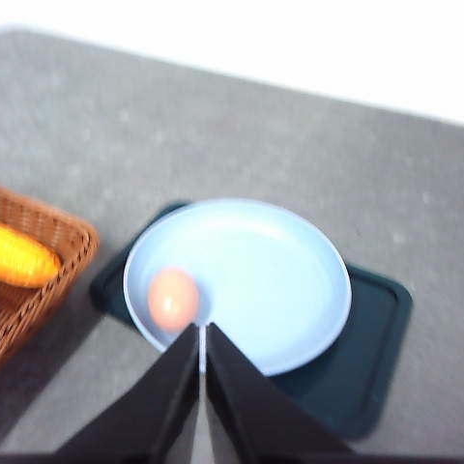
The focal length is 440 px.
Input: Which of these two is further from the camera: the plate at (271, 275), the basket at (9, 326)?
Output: The plate
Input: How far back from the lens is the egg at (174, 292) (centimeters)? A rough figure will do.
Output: 36 cm
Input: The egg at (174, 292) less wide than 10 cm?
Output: Yes
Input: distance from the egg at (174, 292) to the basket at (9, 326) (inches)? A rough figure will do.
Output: 5 in
